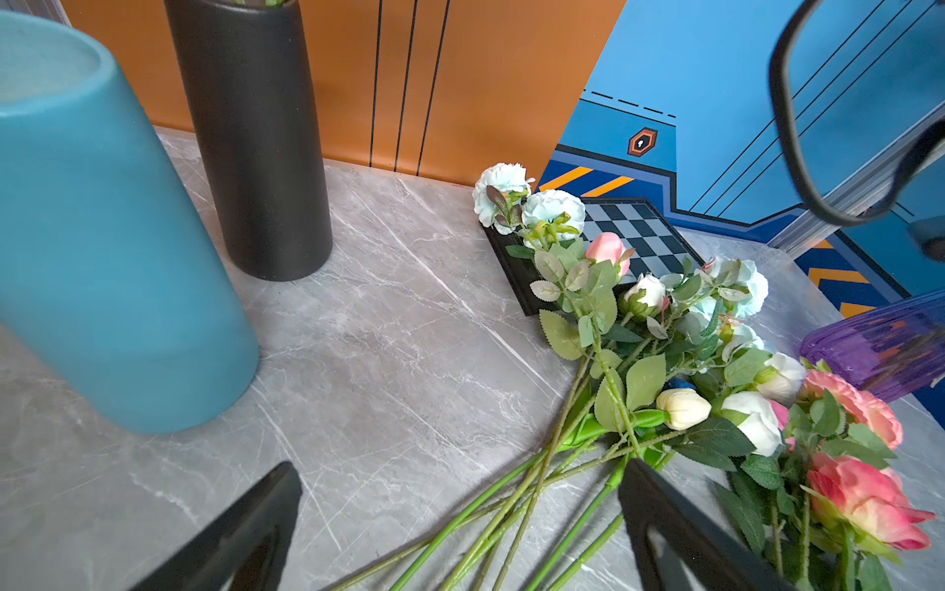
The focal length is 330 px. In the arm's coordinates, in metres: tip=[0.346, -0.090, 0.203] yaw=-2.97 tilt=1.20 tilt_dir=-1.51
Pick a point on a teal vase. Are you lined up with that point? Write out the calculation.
Teal vase: at (119, 300)
Where the gripper would land if it went straight down: (386, 547)
Offset right in the image ~ -0.144 m
Offset up in the image ~ 0.069 m
Image right, in the arm's axes = (cos(yaw), sin(yaw)) = (cos(-2.97), sin(-2.97)) = (-0.985, -0.171)
Image up, in the arm's axes = (-sin(yaw), cos(yaw)) = (0.171, -0.985)
Move = offset right * image right + offset up * image up = -0.144 * (-0.985, -0.171) + 0.069 * (0.171, -0.985) = (0.154, -0.043) m
New position = tip + move = (0.346, -0.090) + (0.154, -0.043) = (0.500, -0.133) m
Length of the move = sqrt(0.154**2 + (-0.043)**2) = 0.160 m
Lined up (within 0.02 m)? 0.160 >= 0.02, so no
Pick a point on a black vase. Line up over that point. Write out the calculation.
Black vase: at (240, 46)
Where the gripper would land if it went straight down: (386, 547)
Offset right in the image ~ -0.137 m
Offset up in the image ~ 0.201 m
Image right, in the arm's axes = (cos(yaw), sin(yaw)) = (cos(-2.97), sin(-2.97)) = (-0.985, -0.171)
Image up, in the arm's axes = (-sin(yaw), cos(yaw)) = (0.171, -0.985)
Move = offset right * image right + offset up * image up = -0.137 * (-0.985, -0.171) + 0.201 * (0.171, -0.985) = (0.169, -0.175) m
New position = tip + move = (0.346, -0.090) + (0.169, -0.175) = (0.515, -0.265) m
Length of the move = sqrt(0.169**2 + (-0.175)**2) = 0.243 m
Lined up to begin with (within 0.02 m)? 0.243 >= 0.02, so no
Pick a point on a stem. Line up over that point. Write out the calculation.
Stem: at (598, 542)
Where the gripper would land if it went straight down: (386, 547)
Offset right in the image ~ 0.163 m
Offset up in the image ~ 0.005 m
Image right, in the arm's axes = (cos(yaw), sin(yaw)) = (cos(-2.97), sin(-2.97)) = (-0.985, -0.171)
Image up, in the arm's axes = (-sin(yaw), cos(yaw)) = (0.171, -0.985)
Move = offset right * image right + offset up * image up = 0.163 * (-0.985, -0.171) + 0.005 * (0.171, -0.985) = (-0.160, -0.033) m
New position = tip + move = (0.346, -0.090) + (-0.160, -0.033) = (0.186, -0.123) m
Length of the move = sqrt((-0.160)**2 + (-0.033)**2) = 0.163 m
Lined up to begin with (within 0.02 m)? 0.163 >= 0.02, so no
